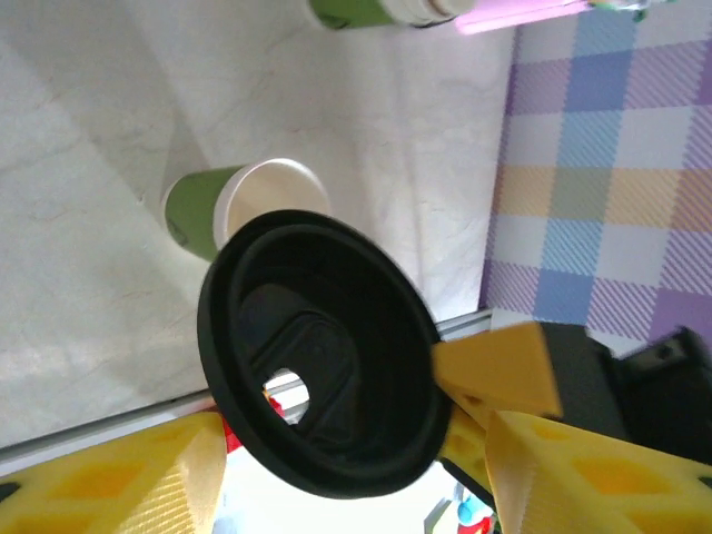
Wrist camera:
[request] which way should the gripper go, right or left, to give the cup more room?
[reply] right
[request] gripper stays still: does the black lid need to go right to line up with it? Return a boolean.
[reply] true
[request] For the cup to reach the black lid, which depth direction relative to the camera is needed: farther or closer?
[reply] closer
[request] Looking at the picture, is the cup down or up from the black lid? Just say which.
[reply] up
